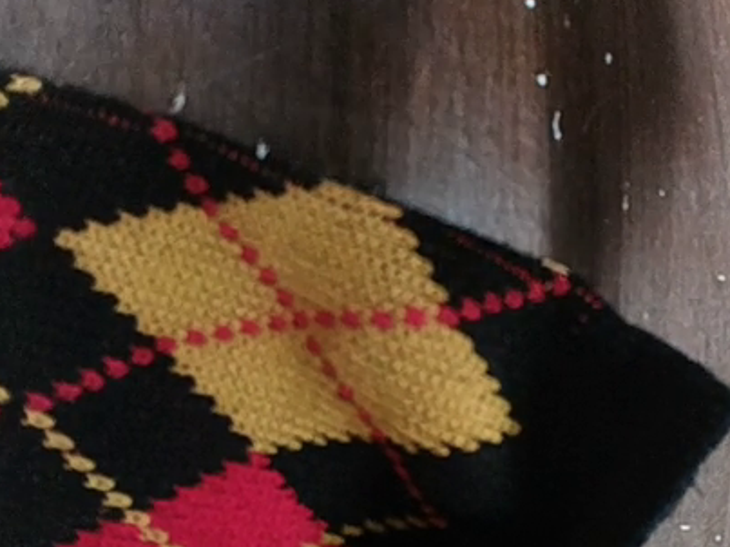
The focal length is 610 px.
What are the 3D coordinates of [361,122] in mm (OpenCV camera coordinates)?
(-1, -21, 85)

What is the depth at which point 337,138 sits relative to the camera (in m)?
0.08

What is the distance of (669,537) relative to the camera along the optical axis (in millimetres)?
127

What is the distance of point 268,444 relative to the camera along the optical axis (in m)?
0.07

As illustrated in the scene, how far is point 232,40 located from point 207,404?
46mm

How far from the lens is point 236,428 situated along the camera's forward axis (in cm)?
7.2

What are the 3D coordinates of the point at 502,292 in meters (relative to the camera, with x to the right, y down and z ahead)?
(0.016, 0.002, 0.069)

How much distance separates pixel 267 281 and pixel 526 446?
0.04 meters

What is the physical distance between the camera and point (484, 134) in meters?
0.10

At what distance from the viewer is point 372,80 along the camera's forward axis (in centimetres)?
8.6

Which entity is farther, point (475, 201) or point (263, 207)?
point (475, 201)

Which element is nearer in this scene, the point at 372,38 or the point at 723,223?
the point at 372,38

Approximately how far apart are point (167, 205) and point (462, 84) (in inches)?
2.02

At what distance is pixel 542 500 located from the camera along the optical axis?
0.232 feet

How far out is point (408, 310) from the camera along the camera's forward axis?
0.07 meters

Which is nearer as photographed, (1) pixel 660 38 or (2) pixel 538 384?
(2) pixel 538 384

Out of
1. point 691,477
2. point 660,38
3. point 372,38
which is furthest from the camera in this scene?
point 660,38

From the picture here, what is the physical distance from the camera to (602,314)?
7.2 centimetres

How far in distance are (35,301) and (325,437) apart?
0.04 m

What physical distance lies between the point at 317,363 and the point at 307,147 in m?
0.03

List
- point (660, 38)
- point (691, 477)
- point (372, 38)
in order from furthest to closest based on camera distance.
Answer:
point (660, 38)
point (372, 38)
point (691, 477)

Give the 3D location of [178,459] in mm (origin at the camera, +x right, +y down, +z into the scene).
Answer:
(-23, 21, 68)

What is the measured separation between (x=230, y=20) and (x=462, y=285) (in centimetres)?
4.6
